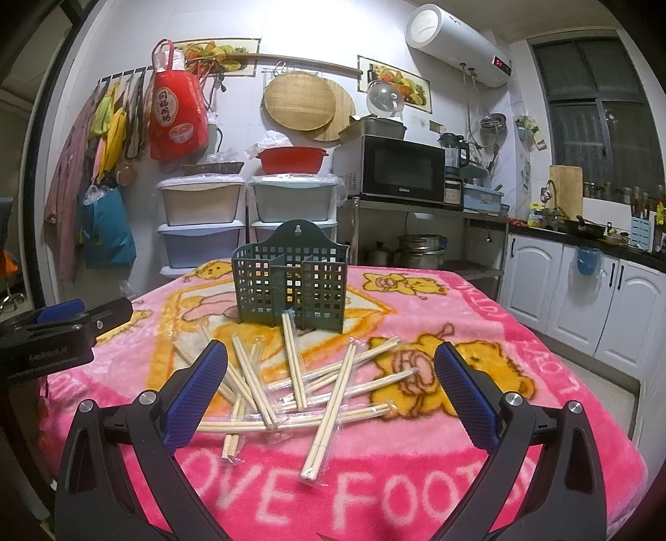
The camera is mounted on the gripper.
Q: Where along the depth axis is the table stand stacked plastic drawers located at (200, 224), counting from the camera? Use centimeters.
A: 83.4 centimeters.
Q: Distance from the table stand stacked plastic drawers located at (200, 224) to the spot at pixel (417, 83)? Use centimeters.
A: 162.5 centimeters.
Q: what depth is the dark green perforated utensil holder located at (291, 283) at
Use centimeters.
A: 37.8 centimeters.
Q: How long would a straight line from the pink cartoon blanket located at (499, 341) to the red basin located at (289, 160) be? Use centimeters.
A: 89.0 centimeters.
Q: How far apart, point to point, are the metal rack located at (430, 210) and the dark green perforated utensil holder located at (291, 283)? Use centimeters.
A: 92.1 centimeters.
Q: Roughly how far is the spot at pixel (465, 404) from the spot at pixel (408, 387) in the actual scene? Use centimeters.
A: 19.0 centimeters.
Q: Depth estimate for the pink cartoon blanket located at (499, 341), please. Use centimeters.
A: 31.8 centimeters.
